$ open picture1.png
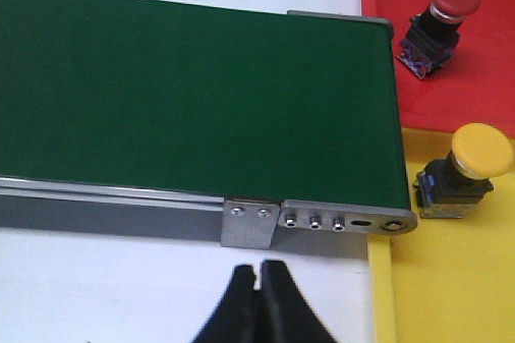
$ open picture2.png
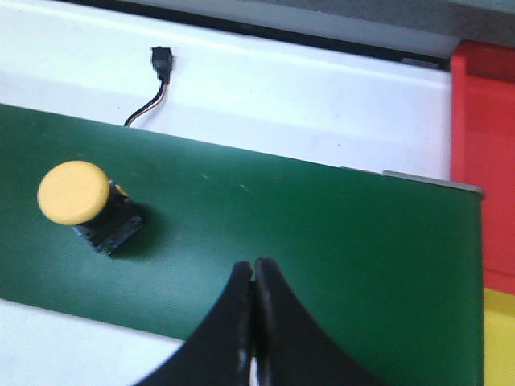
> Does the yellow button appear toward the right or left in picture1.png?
right
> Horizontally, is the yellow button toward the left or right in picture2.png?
left
